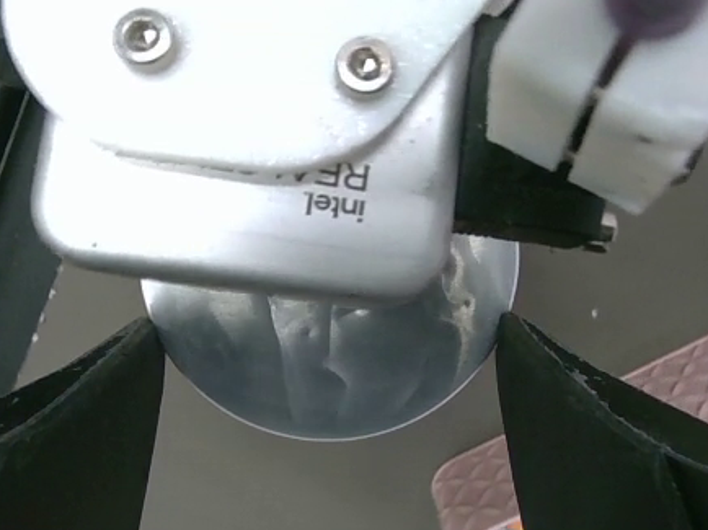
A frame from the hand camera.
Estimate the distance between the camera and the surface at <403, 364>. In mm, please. 143mm
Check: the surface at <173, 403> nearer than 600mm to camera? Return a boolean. true
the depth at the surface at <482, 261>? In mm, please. 142mm
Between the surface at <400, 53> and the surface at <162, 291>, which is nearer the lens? the surface at <400, 53>
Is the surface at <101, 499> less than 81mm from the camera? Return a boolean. false
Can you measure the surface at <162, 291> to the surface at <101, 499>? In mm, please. 47mm
